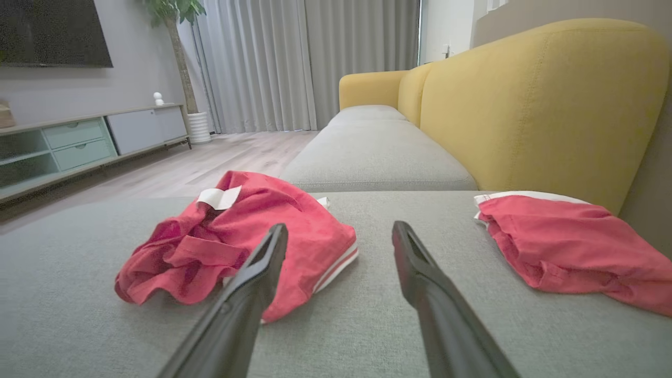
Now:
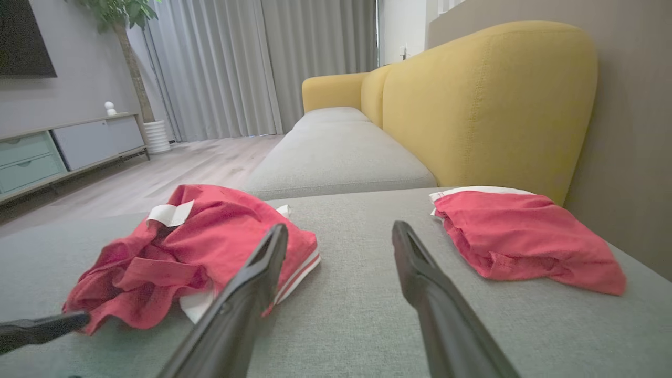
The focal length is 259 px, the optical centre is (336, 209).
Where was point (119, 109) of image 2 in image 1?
[166, 100]
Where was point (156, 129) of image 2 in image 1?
[198, 120]
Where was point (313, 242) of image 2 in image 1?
[352, 236]
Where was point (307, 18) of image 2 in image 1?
[348, 14]
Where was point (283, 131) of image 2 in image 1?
[317, 127]
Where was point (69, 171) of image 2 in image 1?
[119, 155]
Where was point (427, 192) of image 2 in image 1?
[471, 194]
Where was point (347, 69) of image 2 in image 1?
[386, 67]
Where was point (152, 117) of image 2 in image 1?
[195, 109]
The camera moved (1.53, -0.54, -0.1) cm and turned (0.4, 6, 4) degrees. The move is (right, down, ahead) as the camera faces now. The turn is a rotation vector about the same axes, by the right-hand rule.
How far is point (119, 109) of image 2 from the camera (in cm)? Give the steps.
Match in image 1: (166, 100)
Lens distortion: small
With the camera's turn undone = (166, 100) rotated by (-0.4, -6, -4) degrees = (117, 107)
Disparity in x = 117 − 119 = -2 px, too small to triangulate
Depth ≈ 279.2 cm
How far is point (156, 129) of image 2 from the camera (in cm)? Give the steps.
Match in image 1: (198, 120)
Lens distortion: small
With the camera's turn undone = (198, 120) rotated by (-0.4, -6, -4) degrees = (155, 128)
Disparity in x = 155 − 156 = -1 px, too small to triangulate
Depth ≈ 294.2 cm
